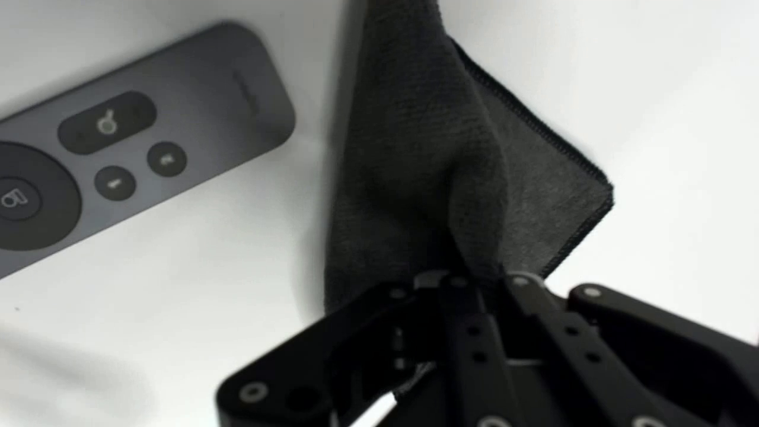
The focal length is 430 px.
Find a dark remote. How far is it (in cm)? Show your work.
Position in the image: (178, 118)
Edges: (93, 80), (153, 205)
Apparent size = √((153 − 93)² + (205 − 80)²) = 139 px
Actual size ≈ 4.8 cm
Distance from the camera = focal length × actual size / apparent size = 430 × 4.8 / 139 = 14.8 cm
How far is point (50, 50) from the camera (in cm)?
14.3
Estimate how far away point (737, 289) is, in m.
0.33
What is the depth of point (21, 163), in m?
0.15
